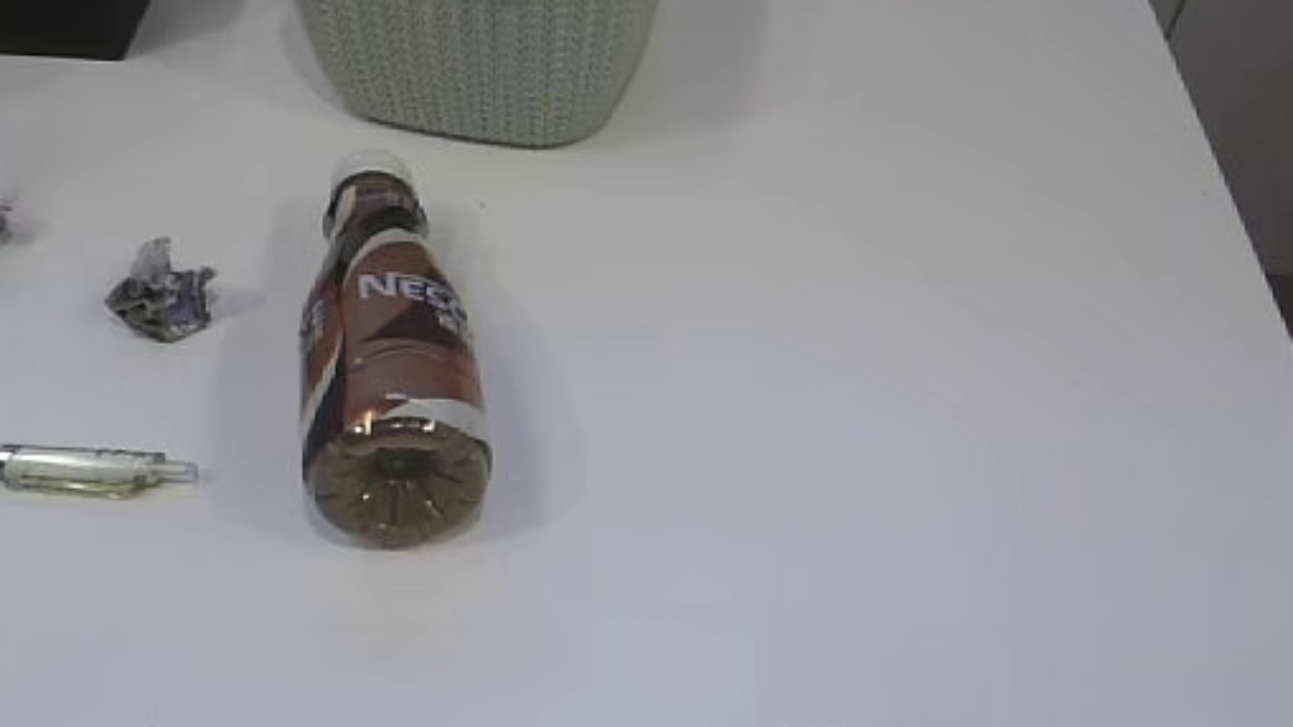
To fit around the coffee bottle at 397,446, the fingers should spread 5 centimetres.
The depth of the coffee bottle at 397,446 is 37 centimetres.
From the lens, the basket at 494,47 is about 49 centimetres away.
